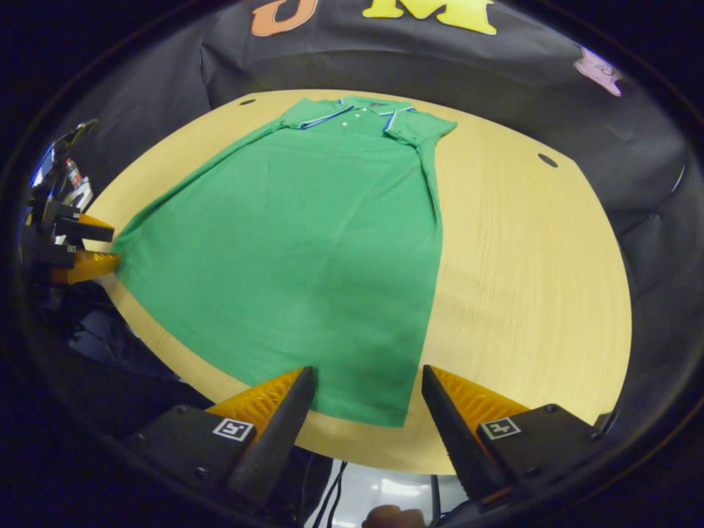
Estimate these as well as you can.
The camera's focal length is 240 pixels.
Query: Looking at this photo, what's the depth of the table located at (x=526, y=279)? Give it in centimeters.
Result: 18.7 cm
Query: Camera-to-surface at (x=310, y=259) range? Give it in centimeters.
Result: 19.8 cm
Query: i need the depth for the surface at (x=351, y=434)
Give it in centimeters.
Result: 12.3 cm
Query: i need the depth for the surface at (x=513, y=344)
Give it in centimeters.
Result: 15.4 cm
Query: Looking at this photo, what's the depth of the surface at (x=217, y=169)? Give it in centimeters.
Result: 28.2 cm
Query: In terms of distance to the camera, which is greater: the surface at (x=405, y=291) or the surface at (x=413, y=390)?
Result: the surface at (x=405, y=291)
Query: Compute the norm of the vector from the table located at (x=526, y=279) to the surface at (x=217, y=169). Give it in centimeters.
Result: 42.5 cm
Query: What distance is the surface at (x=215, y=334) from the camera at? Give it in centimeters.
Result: 16.2 cm
